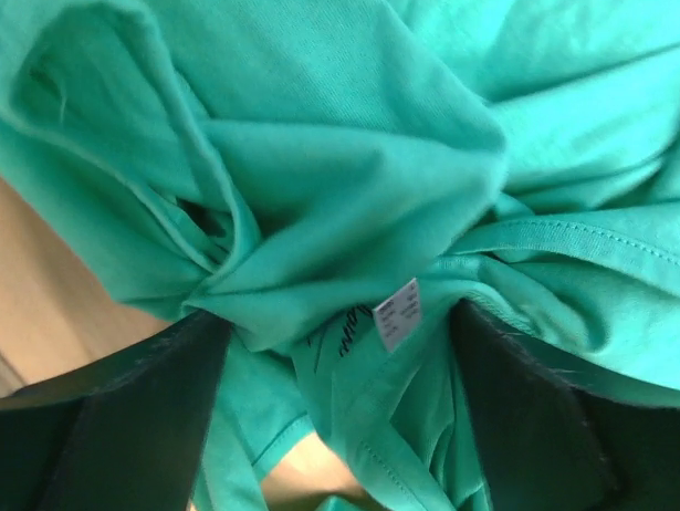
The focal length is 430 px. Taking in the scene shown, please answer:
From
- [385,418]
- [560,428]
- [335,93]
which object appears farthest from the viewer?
[385,418]

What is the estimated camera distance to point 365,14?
0.299 feet

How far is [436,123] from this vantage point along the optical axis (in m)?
0.10

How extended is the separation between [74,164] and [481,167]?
0.341ft

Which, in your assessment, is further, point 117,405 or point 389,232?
point 389,232

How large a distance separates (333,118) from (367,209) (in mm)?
23

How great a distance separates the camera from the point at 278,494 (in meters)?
0.18

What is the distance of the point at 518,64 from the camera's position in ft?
0.38

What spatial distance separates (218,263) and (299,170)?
38 millimetres

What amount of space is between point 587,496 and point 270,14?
4.22 inches

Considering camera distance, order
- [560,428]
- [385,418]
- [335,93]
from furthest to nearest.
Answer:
[385,418] → [335,93] → [560,428]

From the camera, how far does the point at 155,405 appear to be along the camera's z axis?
0.296 ft

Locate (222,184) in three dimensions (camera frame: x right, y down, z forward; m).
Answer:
(-0.030, -0.018, 0.109)

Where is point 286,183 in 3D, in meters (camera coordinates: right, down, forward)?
(-0.014, -0.019, 0.111)

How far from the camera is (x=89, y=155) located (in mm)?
108

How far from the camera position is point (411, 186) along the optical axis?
0.10m

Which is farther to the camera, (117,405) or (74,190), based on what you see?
(74,190)

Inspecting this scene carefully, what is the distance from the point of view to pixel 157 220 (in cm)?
11.9

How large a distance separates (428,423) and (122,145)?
0.12m

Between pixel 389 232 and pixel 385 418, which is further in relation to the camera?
pixel 385 418

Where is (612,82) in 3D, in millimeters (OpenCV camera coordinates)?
(69, -44, 108)

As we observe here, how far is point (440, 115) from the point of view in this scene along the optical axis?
9.7 centimetres

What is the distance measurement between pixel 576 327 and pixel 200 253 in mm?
107
